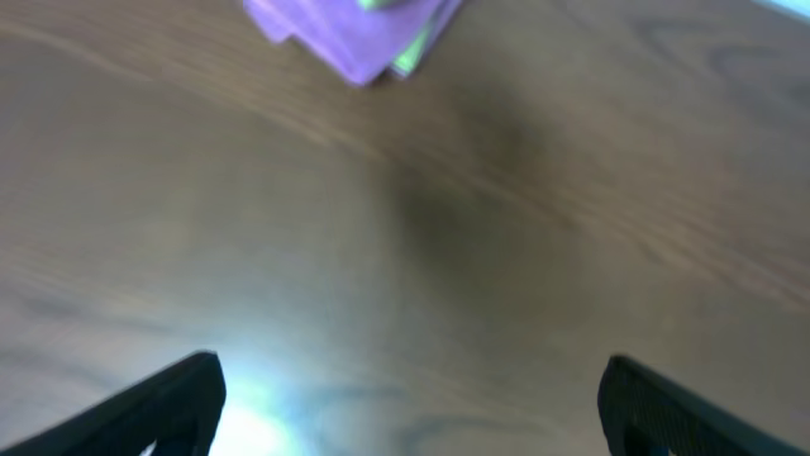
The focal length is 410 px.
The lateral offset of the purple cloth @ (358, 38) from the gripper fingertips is 38 millimetres to the left.
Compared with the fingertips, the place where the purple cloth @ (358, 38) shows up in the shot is higher.
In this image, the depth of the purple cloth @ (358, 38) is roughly 315 millimetres.
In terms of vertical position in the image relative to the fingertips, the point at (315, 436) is further down.
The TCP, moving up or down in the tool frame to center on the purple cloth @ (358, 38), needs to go 65 millimetres up.
